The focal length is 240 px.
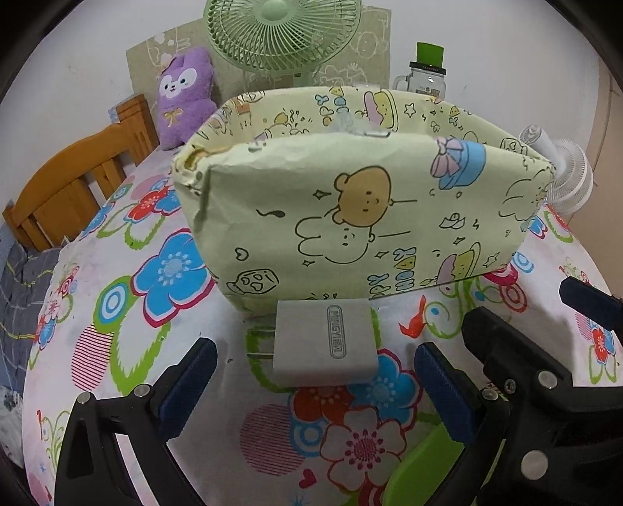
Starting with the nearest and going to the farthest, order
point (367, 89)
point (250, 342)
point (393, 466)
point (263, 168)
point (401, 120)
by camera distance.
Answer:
point (263, 168) → point (393, 466) → point (250, 342) → point (367, 89) → point (401, 120)

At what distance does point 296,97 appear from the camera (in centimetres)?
16.0

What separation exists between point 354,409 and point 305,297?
0.061m

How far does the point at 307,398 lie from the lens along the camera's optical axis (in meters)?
0.107

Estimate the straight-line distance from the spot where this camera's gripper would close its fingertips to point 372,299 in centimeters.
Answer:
4.1

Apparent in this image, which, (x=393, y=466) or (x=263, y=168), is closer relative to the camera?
(x=263, y=168)

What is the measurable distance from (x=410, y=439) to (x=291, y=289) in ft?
0.315

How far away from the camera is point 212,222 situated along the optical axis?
2.88 inches

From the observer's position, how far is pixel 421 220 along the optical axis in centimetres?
8.7

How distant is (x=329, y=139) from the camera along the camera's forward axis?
2.40 inches

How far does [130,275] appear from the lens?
0.537ft

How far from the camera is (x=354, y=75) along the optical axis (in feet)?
1.281

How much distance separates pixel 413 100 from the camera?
6.66 inches

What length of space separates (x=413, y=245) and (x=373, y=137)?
0.179 feet

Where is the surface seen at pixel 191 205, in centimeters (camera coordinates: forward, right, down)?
(6.7, -3.9, -2.1)

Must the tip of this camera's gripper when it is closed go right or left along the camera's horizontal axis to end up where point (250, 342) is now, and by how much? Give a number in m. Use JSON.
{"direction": "left", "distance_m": 0.035}

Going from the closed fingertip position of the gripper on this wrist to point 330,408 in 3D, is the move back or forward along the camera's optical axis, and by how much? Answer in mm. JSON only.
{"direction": "back", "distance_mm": 27}

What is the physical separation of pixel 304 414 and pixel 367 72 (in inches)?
23.57

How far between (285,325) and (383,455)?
8.1 cm

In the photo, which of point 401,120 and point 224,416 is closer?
point 224,416

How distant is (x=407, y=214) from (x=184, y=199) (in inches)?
3.09

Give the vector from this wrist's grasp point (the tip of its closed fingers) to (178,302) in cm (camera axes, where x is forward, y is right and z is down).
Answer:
(1.5, -9.4, -1.4)

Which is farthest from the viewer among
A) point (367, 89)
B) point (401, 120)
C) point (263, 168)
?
point (401, 120)

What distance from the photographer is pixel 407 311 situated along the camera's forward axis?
0.135 m

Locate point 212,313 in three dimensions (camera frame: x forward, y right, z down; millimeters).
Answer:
(140, -64, 26)

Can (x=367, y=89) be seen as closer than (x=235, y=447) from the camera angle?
No

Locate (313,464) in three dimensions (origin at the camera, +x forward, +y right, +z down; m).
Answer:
(0.085, 0.000, 0.089)
